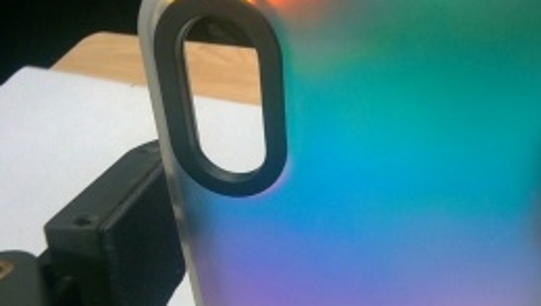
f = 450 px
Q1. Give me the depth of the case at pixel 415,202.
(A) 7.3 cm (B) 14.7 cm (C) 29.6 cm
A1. A

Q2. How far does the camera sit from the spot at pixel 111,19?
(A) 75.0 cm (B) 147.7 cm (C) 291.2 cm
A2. B

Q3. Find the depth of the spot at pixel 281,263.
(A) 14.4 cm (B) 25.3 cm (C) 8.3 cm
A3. C

